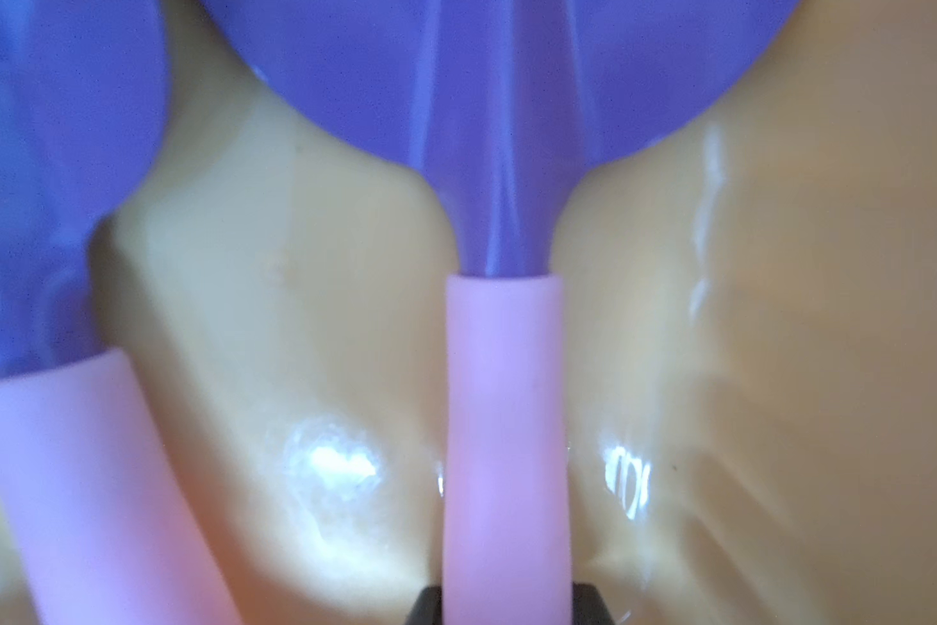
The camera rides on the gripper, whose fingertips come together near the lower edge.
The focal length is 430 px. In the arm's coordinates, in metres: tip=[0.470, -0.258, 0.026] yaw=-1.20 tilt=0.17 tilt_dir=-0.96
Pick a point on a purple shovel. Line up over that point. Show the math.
Purple shovel: pixel (500, 84)
Where the gripper would land: (505, 589)
Offset right in the image ≈ -0.001 m
Offset up in the image ≈ 0.093 m
Image right, in the arm's axes = (cos(yaw), sin(yaw)) = (cos(-1.20), sin(-1.20)) = (0.362, -0.932)
Image up, in the arm's axes = (-sin(yaw), cos(yaw)) = (0.932, 0.362)
Move = offset right * image right + offset up * image up = -0.001 * (0.362, -0.932) + 0.093 * (0.932, 0.362) = (0.086, 0.035) m
Goal = tip + move = (0.470, -0.258) + (0.086, 0.035) = (0.556, -0.223) m
Distance to move = sqrt(0.086^2 + 0.035^2) = 0.093 m
Already lined up (within 0.02 m)? 0.093 >= 0.02, so no
